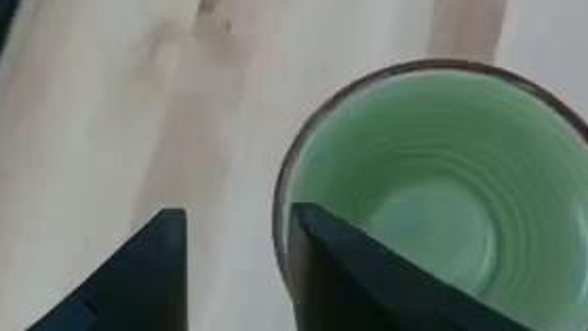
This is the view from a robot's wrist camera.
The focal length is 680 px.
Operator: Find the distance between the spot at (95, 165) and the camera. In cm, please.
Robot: Close to 31.1 centimetres.
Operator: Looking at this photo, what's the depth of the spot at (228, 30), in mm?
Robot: Its depth is about 315 millimetres.
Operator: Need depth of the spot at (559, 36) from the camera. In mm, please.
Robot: Estimated at 298 millimetres.
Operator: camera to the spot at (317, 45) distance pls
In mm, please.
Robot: 309 millimetres or so.
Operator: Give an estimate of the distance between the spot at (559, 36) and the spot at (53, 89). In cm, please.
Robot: It's about 22.6 centimetres.
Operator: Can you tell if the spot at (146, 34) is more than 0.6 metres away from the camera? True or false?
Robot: false
